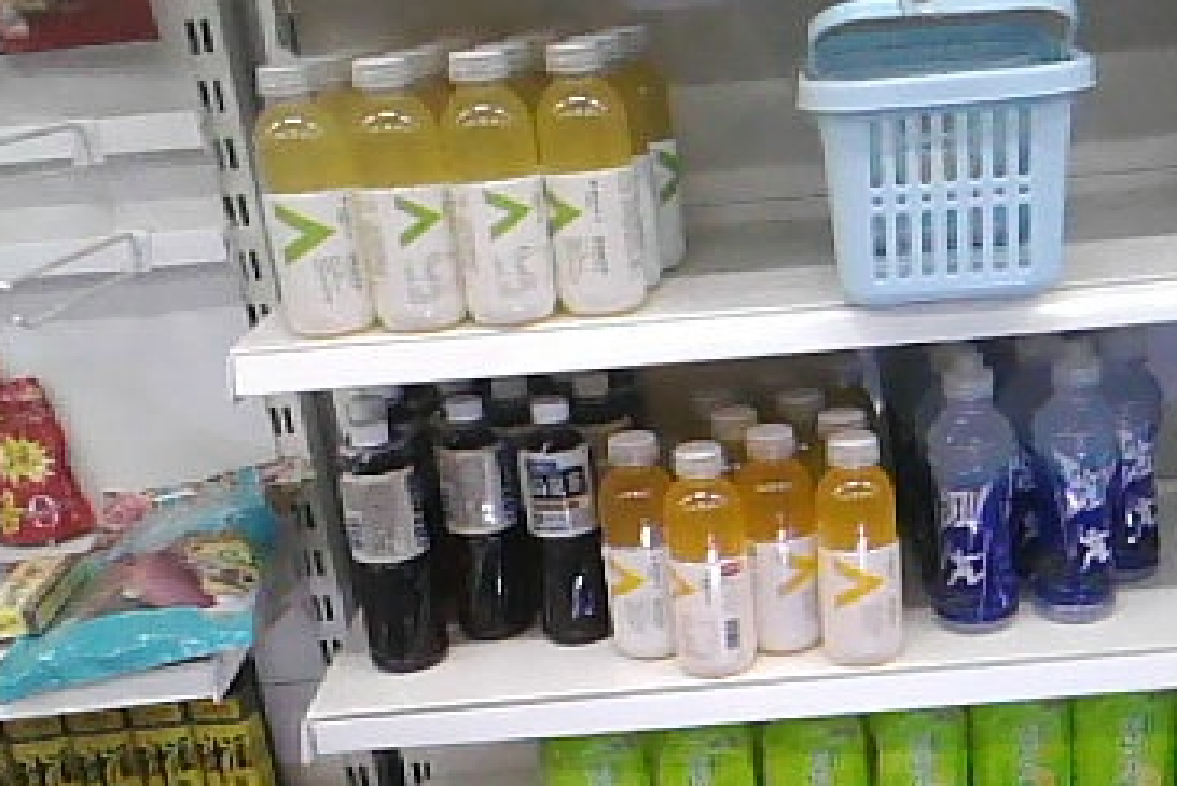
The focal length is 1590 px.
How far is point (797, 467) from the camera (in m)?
1.262
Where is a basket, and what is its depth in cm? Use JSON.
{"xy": [939, 163], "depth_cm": 107.3}
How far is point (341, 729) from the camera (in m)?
1.277
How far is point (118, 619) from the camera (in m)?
1.243
